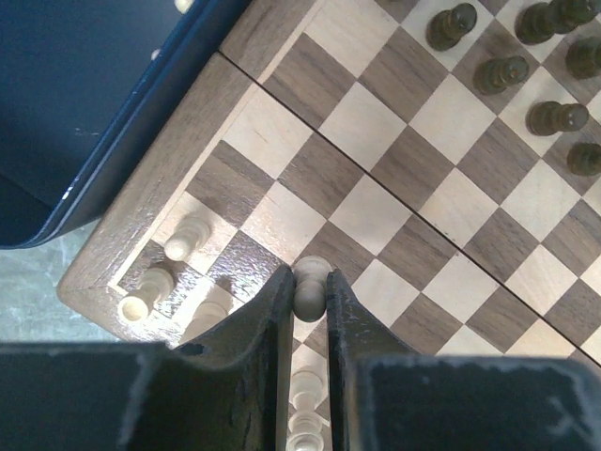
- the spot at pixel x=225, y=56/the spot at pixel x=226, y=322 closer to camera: the spot at pixel x=226, y=322
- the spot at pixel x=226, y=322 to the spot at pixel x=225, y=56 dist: 129 millimeters
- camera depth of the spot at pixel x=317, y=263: 150 millimeters
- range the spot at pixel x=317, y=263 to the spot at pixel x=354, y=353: 76 millimeters
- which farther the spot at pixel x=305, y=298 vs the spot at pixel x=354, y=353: the spot at pixel x=305, y=298
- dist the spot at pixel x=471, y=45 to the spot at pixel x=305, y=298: 135 millimeters
